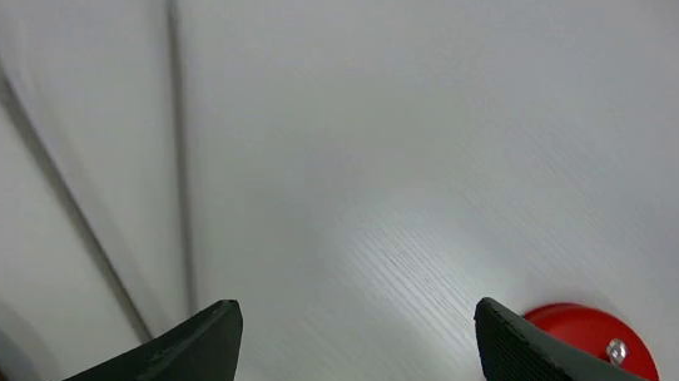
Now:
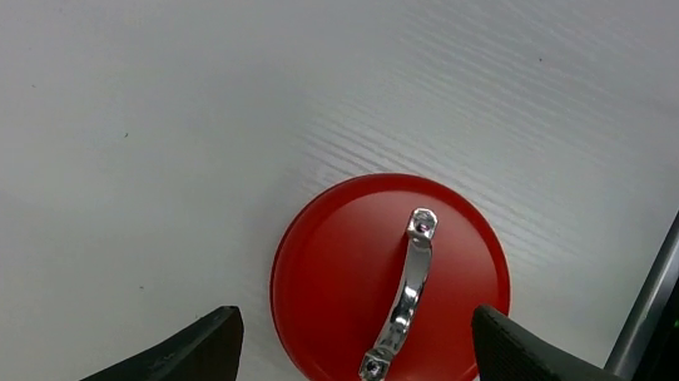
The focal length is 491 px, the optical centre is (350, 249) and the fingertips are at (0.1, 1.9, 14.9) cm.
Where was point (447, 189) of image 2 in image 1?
[621, 323]
